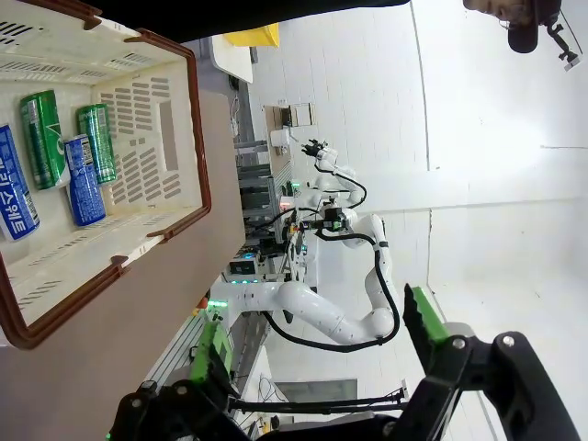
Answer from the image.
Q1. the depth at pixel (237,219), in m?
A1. Looking through the camera, pixel (237,219) is about 1.26 m away.

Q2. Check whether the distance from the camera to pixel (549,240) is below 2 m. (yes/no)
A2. No.

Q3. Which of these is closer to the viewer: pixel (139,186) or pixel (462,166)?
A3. Depth-wise, of pixel (139,186) and pixel (462,166), the nearer is pixel (139,186).

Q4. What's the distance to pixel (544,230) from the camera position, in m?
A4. The range from the camera to pixel (544,230) is 4.34 m.

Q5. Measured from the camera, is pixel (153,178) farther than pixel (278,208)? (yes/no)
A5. No.

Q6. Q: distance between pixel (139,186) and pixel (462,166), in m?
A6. The Euclidean distance from pixel (139,186) to pixel (462,166) measures 4.70 m.

